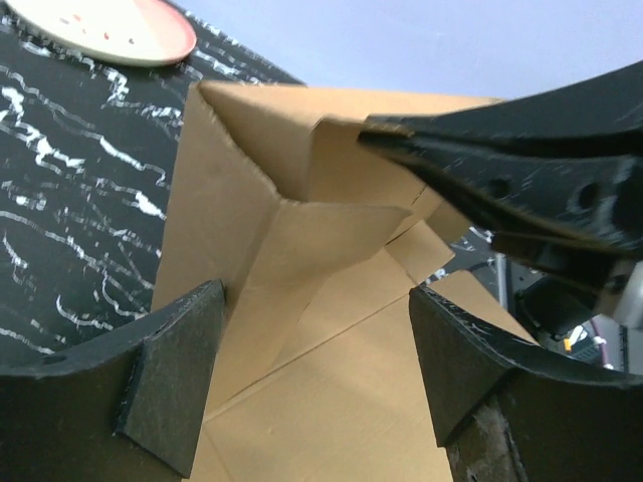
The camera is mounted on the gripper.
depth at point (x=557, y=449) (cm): 5.8
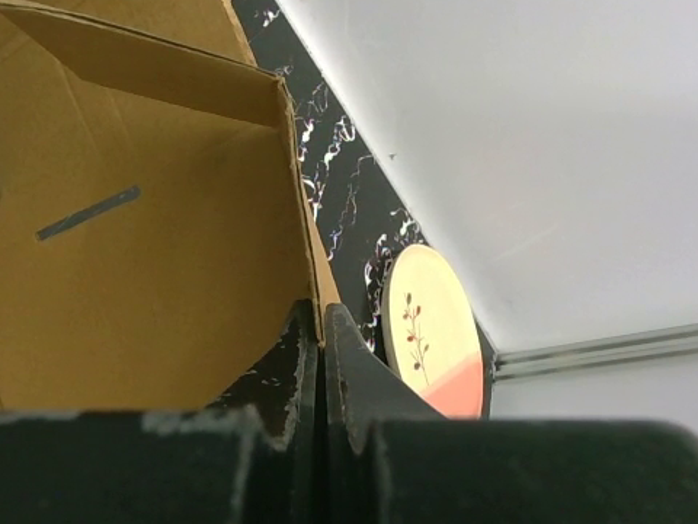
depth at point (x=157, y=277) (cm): 18.8
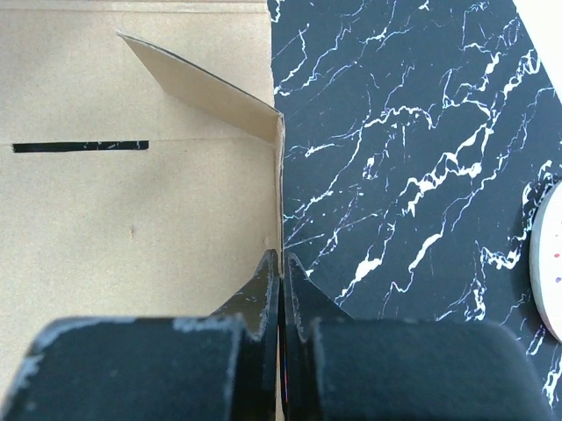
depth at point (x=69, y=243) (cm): 15.8
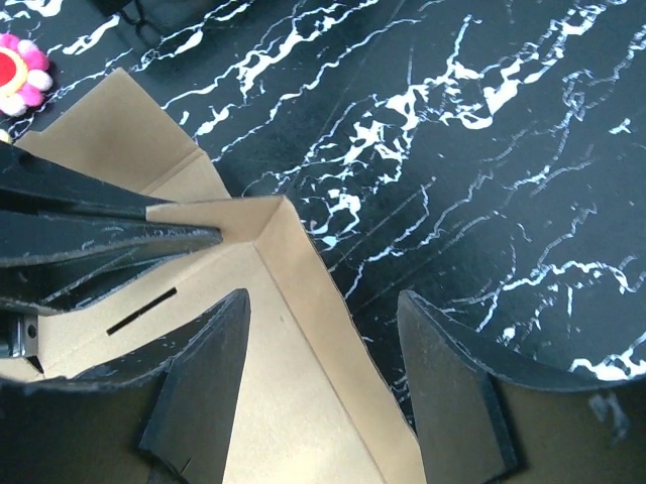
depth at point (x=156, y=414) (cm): 6.8
